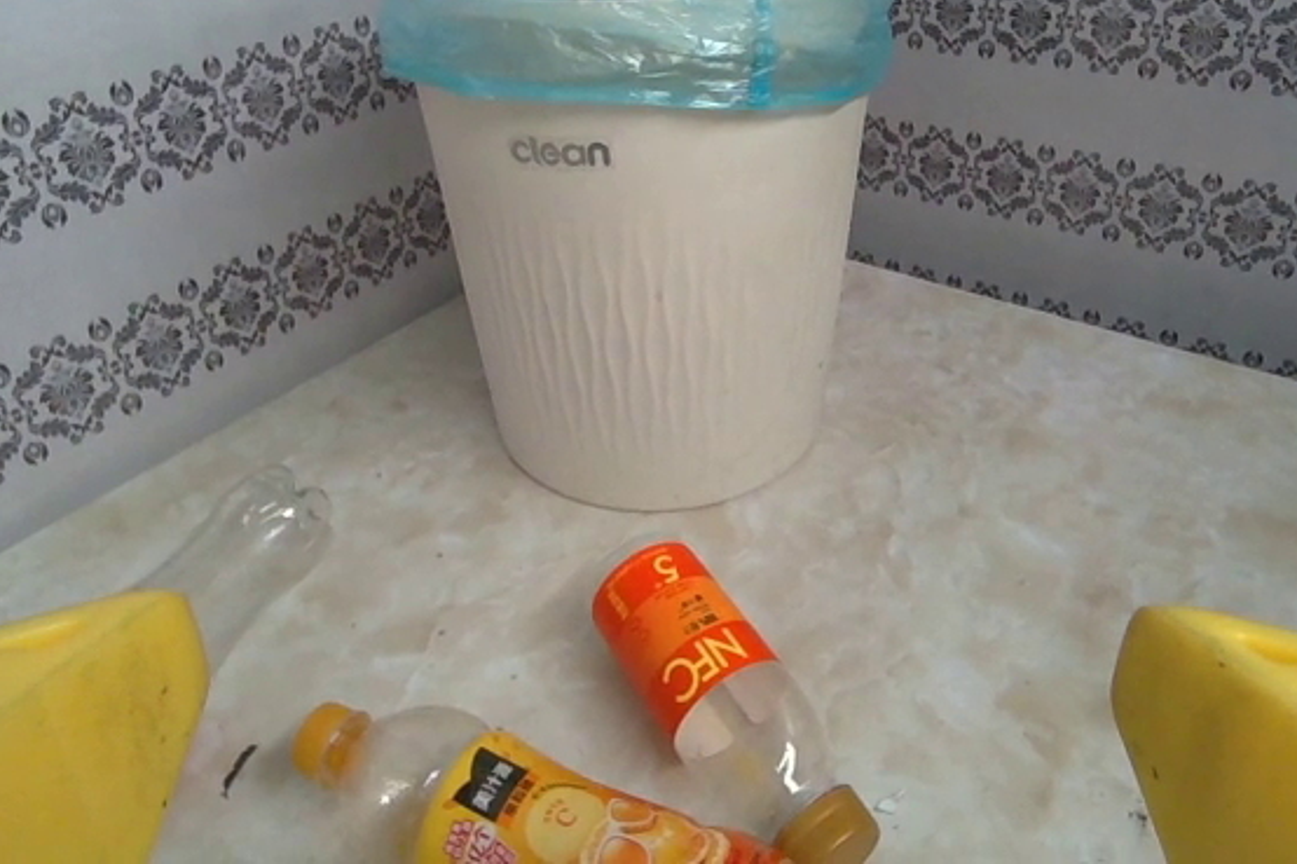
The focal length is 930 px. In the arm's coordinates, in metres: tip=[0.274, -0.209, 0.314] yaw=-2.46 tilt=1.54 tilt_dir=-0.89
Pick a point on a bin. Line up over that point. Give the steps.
Bin: at (649, 155)
Spot straight below the gripper: below the picture
Error right in the picture ≈ -0.006 m
Error up in the picture ≈ 0.328 m
Picture right, in the arm's axes = (cos(yaw), sin(yaw)) = (cos(-2.46), sin(-2.46)) = (-0.777, -0.630)
Picture up, in the arm's axes = (-sin(yaw), cos(yaw)) = (0.630, -0.777)
Move = error right × picture right + error up × picture up = -0.006 × (-0.777, -0.630) + 0.328 × (0.630, -0.777) = (0.211, -0.251) m
Target = tip + move = (0.274, -0.209) + (0.211, -0.251) = (0.485, -0.460) m
Length of the move = √(0.211² + (-0.251)²) = 0.328 m
Lined up already (within 0.02 m)? 0.328 ≥ 0.02, so no
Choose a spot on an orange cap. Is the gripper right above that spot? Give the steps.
Orange cap: at (326, 745)
Spot straight below the gripper: below the picture
Error right in the picture ≈ -0.145 m
Error up in the picture ≈ 0.180 m
Picture right, in the arm's axes = (cos(yaw), sin(yaw)) = (cos(-2.46), sin(-2.46)) = (-0.777, -0.630)
Picture up, in the arm's axes = (-sin(yaw), cos(yaw)) = (0.630, -0.777)
Move = error right × picture right + error up × picture up = -0.145 × (-0.777, -0.630) + 0.180 × (0.630, -0.777) = (0.226, -0.049) m
Target = tip + move = (0.274, -0.209) + (0.226, -0.049) = (0.500, -0.258) m
Length of the move = √(0.226² + (-0.049)²) = 0.231 m
Lined up (within 0.02 m)? 0.231 ≥ 0.02, so no
